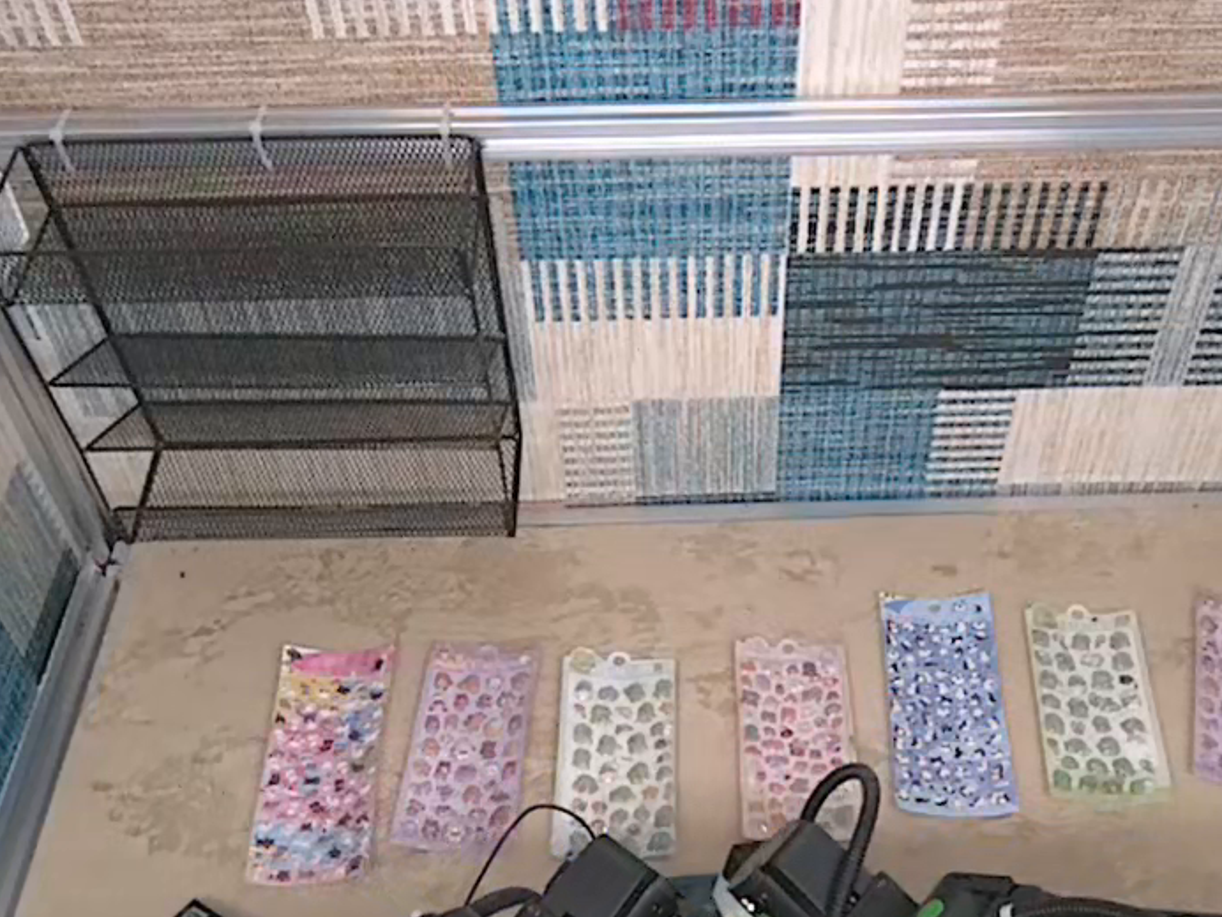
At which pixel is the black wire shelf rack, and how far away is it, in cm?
(242, 336), 111.8 cm
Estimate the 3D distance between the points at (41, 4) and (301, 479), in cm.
44.5
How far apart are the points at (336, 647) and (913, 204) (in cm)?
59.4
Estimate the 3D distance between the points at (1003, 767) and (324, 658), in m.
0.564
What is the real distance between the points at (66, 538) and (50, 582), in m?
0.047
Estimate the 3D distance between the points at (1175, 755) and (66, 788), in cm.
87.4
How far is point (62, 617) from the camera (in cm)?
121.5
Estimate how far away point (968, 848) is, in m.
1.015
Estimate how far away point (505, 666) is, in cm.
111.4
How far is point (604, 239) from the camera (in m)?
1.054
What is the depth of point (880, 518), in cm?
126.0
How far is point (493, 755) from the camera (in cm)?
106.5
